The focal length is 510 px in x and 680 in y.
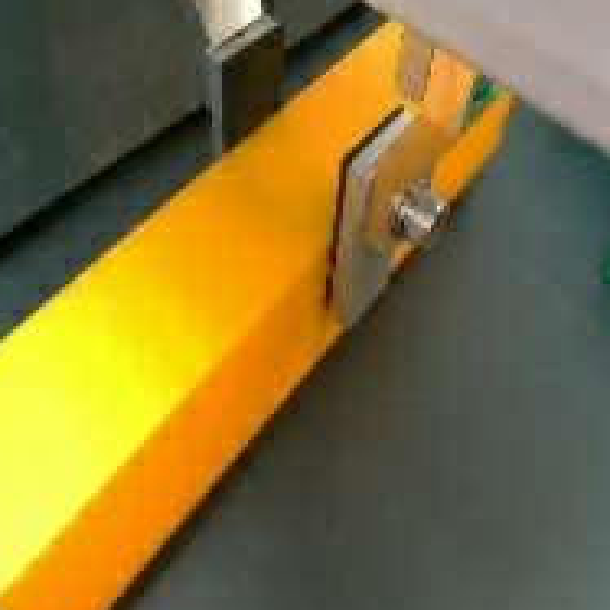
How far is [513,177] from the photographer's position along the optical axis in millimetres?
220

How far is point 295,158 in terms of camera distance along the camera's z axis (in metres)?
0.140

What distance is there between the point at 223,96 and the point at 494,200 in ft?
0.416

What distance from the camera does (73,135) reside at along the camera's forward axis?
0.638 feet

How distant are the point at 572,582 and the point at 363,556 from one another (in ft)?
0.180

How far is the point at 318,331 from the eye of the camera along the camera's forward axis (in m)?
0.143

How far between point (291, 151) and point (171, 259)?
0.043 meters

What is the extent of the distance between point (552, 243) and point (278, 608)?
0.145 metres

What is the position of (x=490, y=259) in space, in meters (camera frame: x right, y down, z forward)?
(0.069, -0.012, 0.196)

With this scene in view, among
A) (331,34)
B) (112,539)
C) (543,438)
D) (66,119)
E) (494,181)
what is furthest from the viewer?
(331,34)

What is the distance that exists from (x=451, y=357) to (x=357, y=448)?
1.67 inches

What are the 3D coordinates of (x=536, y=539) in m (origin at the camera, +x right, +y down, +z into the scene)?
(0.063, 0.048, 0.142)

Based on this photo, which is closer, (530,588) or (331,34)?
(530,588)

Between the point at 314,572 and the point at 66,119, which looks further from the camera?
the point at 66,119

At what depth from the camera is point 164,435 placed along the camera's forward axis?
0.332 ft

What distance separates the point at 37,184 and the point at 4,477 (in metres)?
0.122

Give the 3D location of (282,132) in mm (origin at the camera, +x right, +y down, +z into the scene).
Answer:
(-7, -36, 145)

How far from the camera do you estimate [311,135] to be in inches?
5.73

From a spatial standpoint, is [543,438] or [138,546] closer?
[138,546]

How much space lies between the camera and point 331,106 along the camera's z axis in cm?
15.3

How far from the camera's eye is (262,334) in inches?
4.59

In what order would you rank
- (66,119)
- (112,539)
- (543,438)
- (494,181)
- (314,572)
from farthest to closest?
(494,181) > (66,119) > (543,438) > (314,572) > (112,539)

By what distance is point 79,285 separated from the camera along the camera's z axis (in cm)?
11.2
